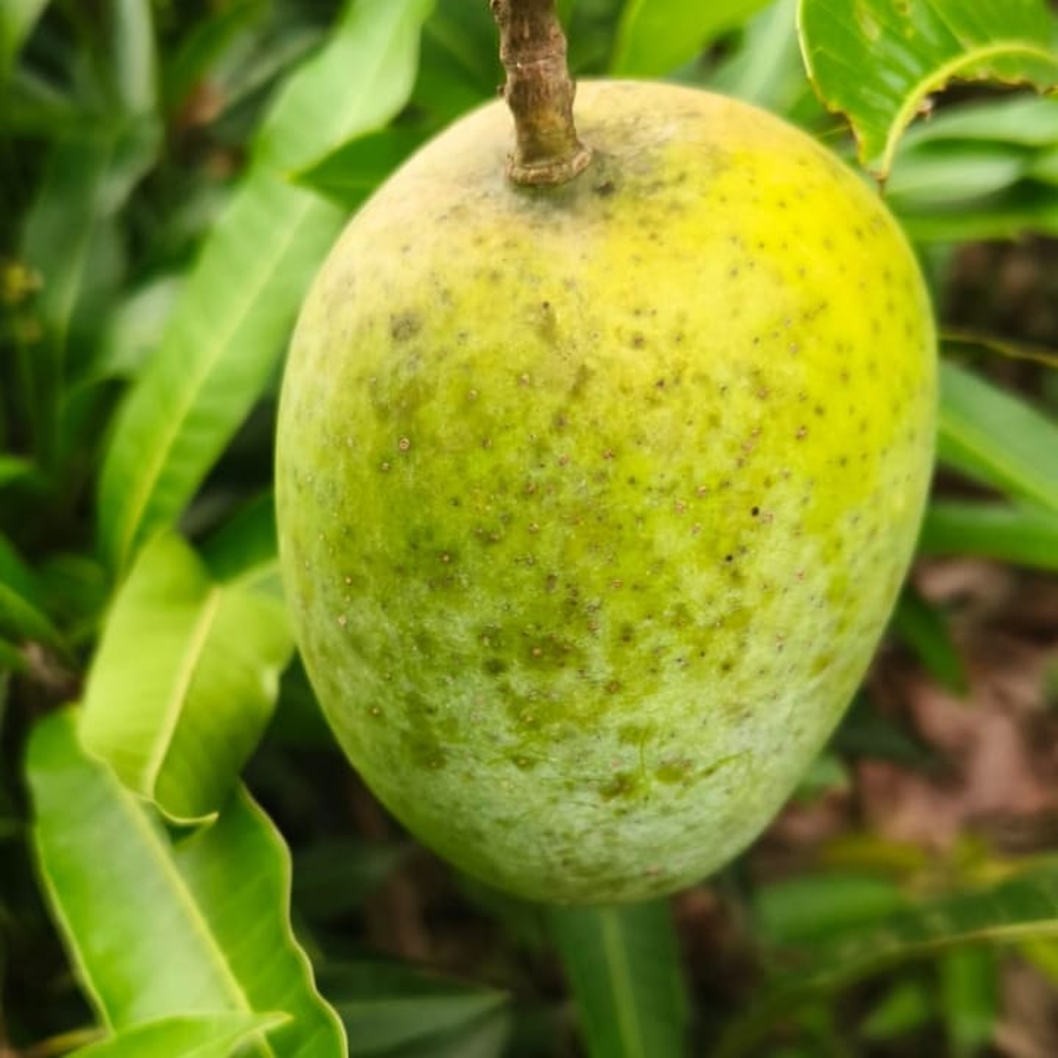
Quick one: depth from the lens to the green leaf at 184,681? Roughly 33.7cm.
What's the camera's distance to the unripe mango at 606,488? Roughly 28.5cm.
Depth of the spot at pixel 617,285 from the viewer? Roughly 28.6cm.
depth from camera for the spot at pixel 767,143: Roughly 30.7cm.
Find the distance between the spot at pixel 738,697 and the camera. Roughly 30.2cm.
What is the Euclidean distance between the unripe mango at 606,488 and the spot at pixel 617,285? Roughly 2.8cm.
